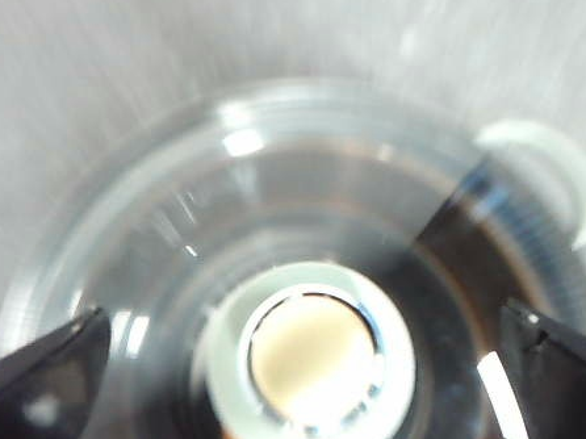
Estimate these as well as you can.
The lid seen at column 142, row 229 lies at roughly 27 cm from the camera.
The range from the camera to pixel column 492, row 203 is 26 cm.
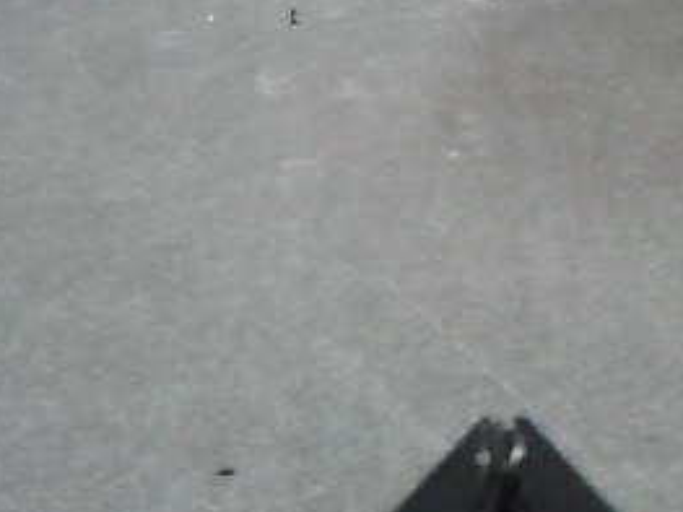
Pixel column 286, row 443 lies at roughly 29 cm from the camera.
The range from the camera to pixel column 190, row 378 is 31 cm.
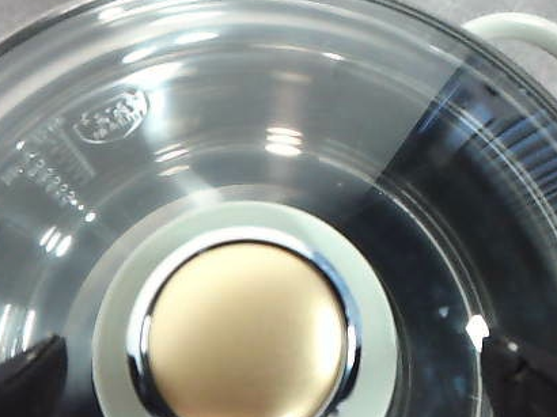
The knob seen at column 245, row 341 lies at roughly 12 cm from the camera.
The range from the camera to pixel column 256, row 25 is 20 cm.
